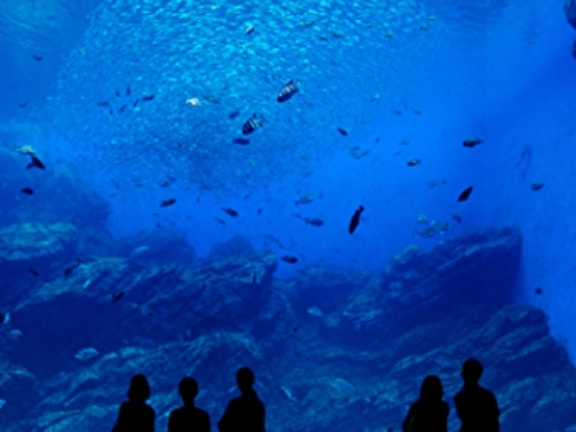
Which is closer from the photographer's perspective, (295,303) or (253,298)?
(253,298)

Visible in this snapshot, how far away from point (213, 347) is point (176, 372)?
184 cm

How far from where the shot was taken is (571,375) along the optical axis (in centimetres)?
2228

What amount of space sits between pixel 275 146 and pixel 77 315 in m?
22.4

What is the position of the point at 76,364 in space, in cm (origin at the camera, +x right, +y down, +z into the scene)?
(-1011, 706, 2314)

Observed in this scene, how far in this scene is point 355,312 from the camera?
31013mm

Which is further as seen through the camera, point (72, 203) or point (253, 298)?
point (72, 203)

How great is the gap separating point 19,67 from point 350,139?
33422mm

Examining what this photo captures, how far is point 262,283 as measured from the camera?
26328mm

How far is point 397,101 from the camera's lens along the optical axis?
41100 millimetres

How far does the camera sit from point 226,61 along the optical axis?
3095cm

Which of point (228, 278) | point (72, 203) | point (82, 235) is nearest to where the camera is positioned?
point (228, 278)

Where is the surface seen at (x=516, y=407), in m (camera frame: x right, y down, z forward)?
(8.97, 7.67, 21.02)

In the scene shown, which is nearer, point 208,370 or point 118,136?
point 208,370

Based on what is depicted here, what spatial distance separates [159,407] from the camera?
60.8 feet

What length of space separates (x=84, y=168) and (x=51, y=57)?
17008mm

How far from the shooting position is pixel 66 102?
38.7 metres

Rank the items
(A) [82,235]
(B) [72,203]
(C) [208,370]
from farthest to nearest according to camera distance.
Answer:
(B) [72,203] > (A) [82,235] > (C) [208,370]

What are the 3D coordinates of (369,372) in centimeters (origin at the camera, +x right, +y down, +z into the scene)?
(411, 815, 2671)

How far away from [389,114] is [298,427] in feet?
105

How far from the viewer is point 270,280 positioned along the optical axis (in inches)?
1074

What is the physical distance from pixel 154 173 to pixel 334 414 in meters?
29.6

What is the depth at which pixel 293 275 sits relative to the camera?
37250 millimetres
